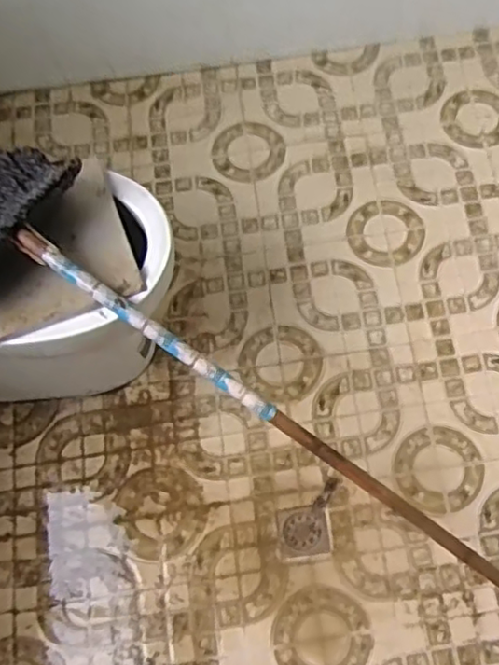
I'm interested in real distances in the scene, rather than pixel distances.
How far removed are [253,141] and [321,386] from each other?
2.258 feet

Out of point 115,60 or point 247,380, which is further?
point 115,60

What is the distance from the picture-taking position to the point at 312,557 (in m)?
1.215

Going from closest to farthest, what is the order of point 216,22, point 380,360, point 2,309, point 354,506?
point 2,309, point 354,506, point 380,360, point 216,22

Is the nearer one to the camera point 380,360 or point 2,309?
point 2,309

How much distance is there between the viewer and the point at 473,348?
53.96 inches

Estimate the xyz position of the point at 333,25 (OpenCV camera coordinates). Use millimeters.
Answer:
(235, -782, 1772)

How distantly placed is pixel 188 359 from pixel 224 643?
568 millimetres

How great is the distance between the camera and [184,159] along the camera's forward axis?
1.709 meters

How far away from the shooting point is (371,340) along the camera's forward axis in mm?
1409

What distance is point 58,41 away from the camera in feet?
5.896

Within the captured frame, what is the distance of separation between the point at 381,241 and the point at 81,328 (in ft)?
2.514

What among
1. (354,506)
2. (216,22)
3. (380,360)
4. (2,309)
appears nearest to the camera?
(2,309)

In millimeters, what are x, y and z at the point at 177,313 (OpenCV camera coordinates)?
(-156, -31, 1522)

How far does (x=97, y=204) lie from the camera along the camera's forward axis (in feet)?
3.852

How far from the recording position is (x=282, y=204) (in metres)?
1.602

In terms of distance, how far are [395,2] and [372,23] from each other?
74 millimetres

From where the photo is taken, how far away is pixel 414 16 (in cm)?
174.3

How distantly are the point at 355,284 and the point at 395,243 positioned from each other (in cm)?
14.6

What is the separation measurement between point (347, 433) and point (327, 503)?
15.5 cm

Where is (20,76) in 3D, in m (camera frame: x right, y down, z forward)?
(-0.580, -0.650, 1.863)

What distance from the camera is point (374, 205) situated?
1580 mm

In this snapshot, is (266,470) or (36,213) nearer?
(36,213)
